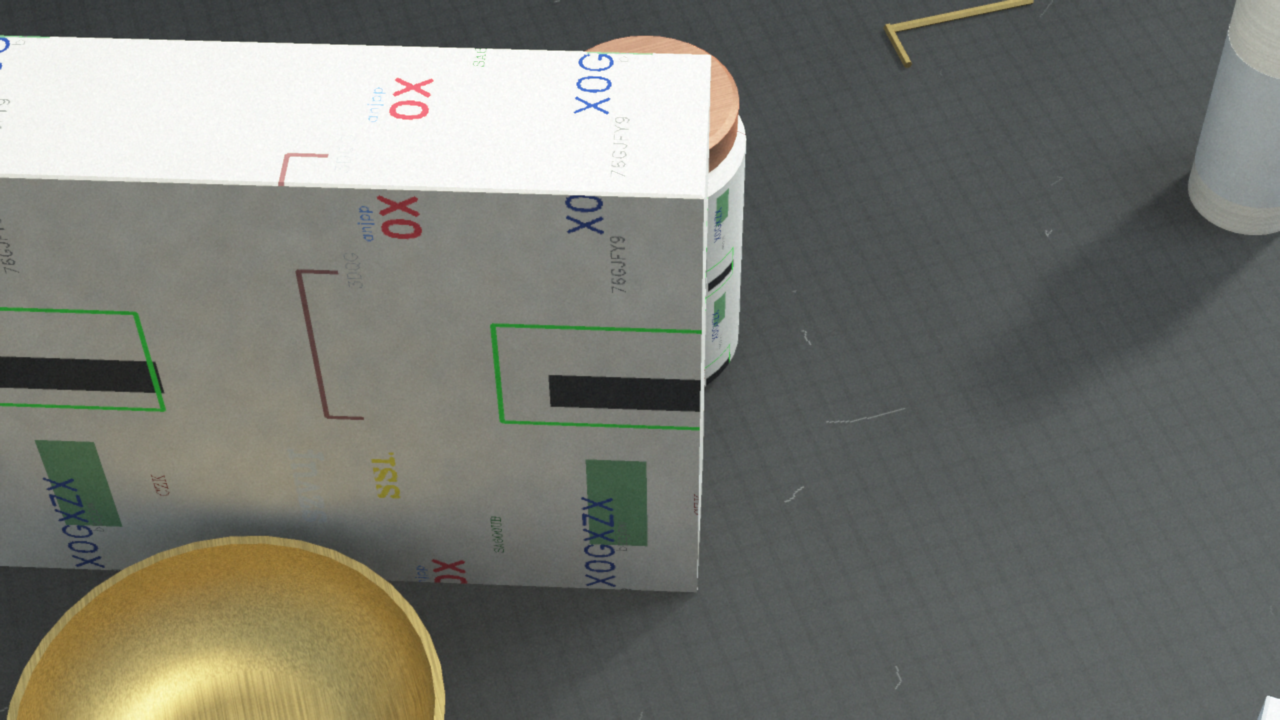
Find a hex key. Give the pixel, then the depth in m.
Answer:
(943, 19), 0.902 m

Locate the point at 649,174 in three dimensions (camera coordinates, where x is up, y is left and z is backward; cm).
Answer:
(5.0, -0.3, -58.2)

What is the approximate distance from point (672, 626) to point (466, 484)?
8.8cm

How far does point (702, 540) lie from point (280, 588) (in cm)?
14.4

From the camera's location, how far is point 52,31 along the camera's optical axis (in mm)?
907

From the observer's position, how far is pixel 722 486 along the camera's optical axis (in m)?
0.75

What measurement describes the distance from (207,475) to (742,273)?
0.754 ft

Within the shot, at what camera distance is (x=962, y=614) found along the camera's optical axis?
0.72 m

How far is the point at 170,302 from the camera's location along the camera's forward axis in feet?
2.04

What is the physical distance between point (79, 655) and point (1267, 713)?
15.11 inches

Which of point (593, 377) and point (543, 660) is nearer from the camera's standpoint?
point (593, 377)

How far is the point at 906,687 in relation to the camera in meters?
0.70

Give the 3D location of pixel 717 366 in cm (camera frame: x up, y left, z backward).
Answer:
(-0.2, -2.8, -77.1)

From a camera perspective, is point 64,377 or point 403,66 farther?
point 64,377

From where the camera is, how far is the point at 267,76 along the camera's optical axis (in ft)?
2.00

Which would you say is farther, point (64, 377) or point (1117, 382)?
point (1117, 382)

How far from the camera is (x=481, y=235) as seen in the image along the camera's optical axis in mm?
593

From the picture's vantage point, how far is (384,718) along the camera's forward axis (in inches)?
26.88
